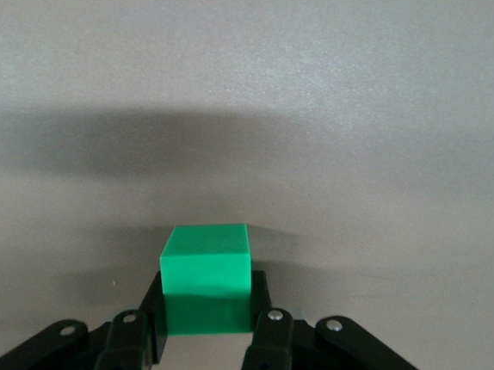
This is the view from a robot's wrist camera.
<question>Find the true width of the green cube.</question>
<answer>3.4 centimeters</answer>
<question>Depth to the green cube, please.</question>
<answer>12.5 centimeters</answer>
